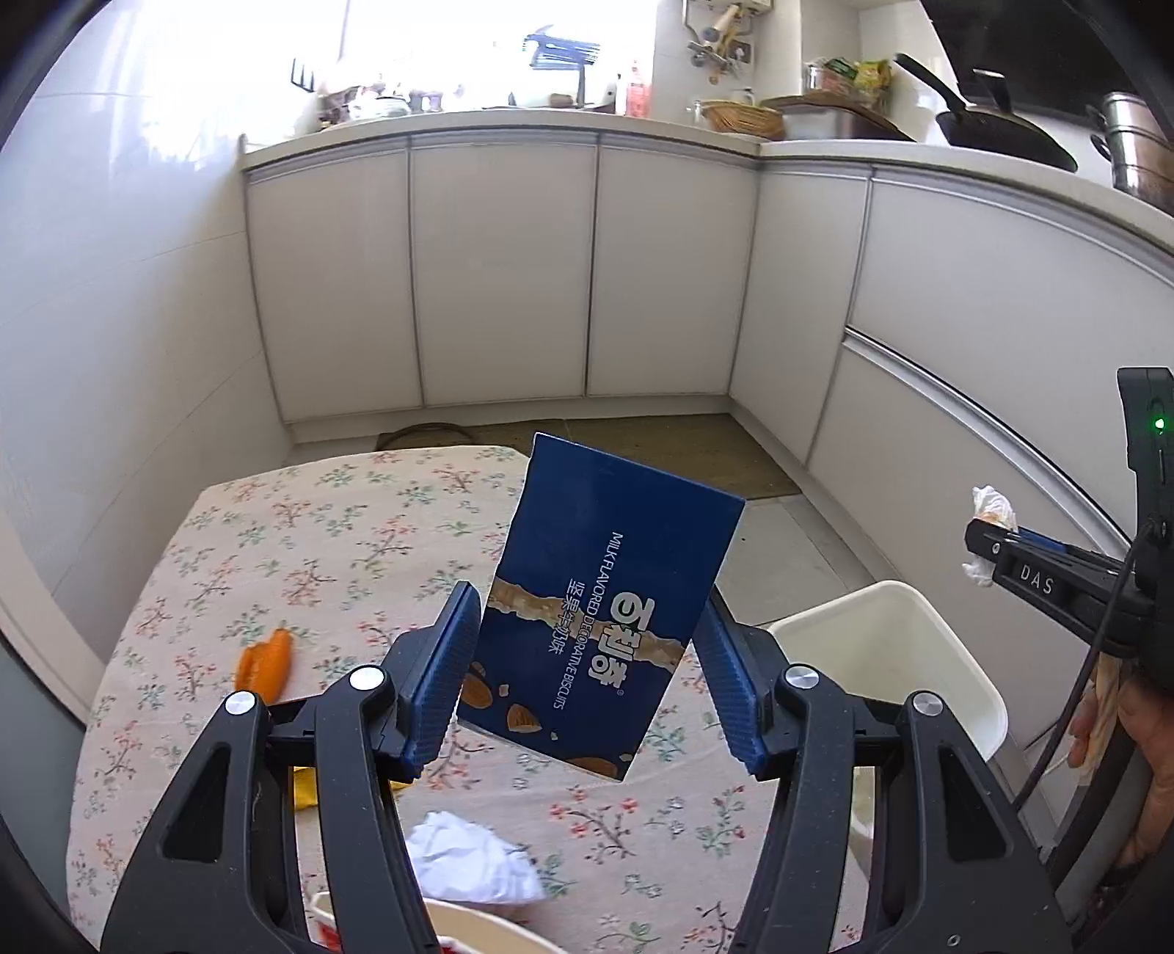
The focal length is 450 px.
**Width across the blue biscuit box @ (613, 555), please. In centimetres, please.**
Around 4.9 centimeters

**Length of the straight line joining the blue biscuit box @ (613, 555) and the floral cloth @ (344, 551), in centimetres?**
Around 37.9 centimeters

**Say the depth of the white tissue @ (438, 849). In centimetres, please.**
Around 15.8 centimeters

